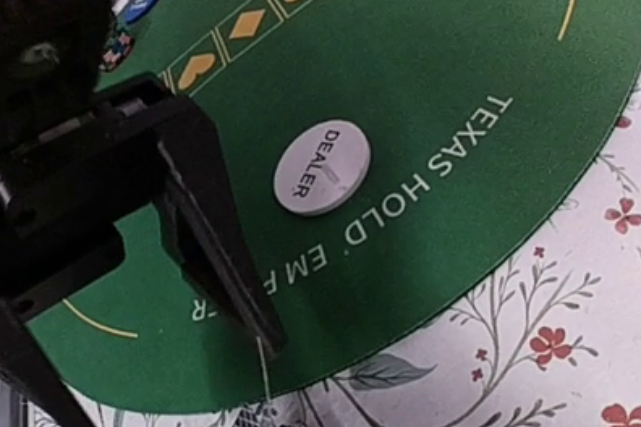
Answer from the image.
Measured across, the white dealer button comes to 0.047 m.
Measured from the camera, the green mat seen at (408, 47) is 0.236 m away.
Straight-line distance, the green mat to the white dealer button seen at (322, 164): 0.071 m.
